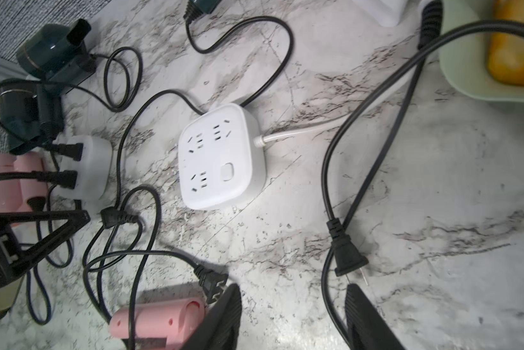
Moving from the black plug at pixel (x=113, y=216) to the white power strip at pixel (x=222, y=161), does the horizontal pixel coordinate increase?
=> yes
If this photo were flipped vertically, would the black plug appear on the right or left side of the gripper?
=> left
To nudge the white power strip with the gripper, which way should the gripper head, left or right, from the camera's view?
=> left
